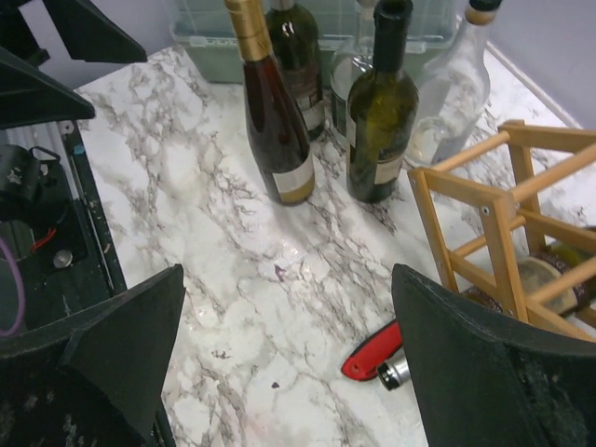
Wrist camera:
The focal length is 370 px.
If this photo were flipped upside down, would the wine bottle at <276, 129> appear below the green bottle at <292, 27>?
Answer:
no
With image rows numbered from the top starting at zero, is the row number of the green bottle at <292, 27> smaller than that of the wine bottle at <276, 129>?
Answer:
yes
